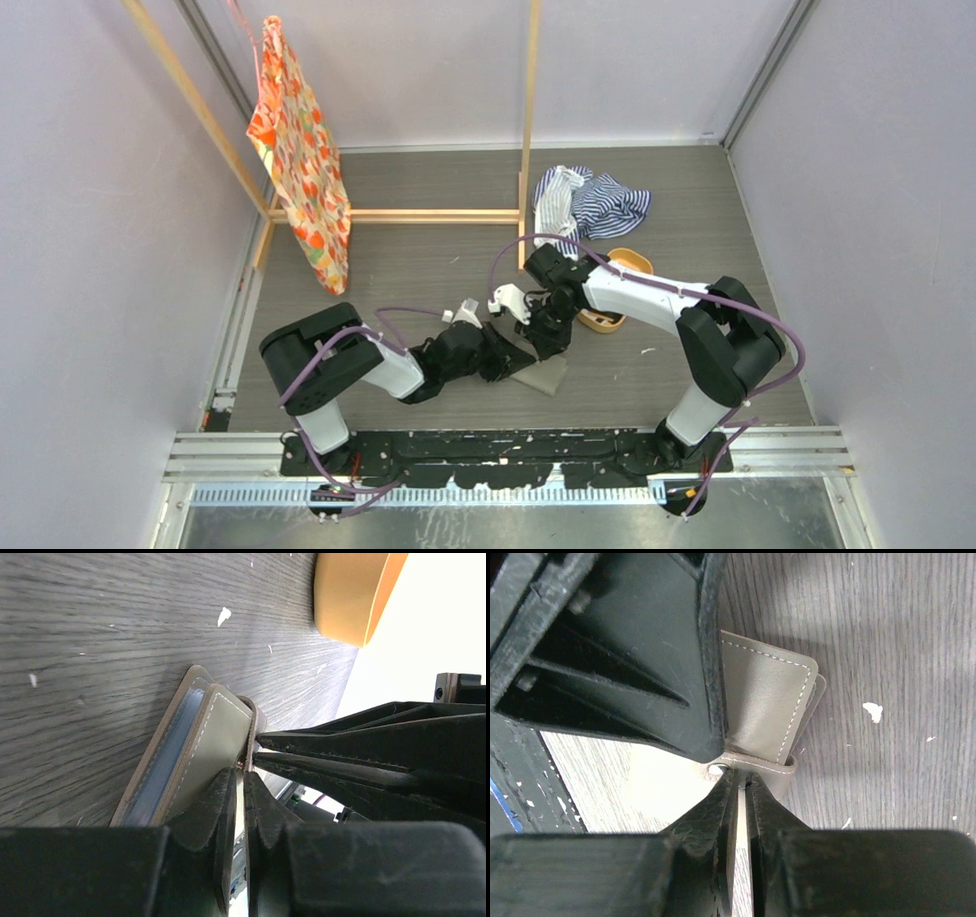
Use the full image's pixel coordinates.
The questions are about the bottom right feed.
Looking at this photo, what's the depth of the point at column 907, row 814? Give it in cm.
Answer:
15.8 cm from the camera.
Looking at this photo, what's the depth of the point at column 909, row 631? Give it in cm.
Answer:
12.3 cm or so.
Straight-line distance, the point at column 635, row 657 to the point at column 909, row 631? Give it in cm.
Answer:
About 10.1 cm apart.
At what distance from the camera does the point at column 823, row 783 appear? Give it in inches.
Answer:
6.4 in from the camera.
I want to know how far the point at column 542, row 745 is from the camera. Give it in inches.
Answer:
Somewhere near 8.3 in.
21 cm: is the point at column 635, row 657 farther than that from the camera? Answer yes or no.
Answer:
no
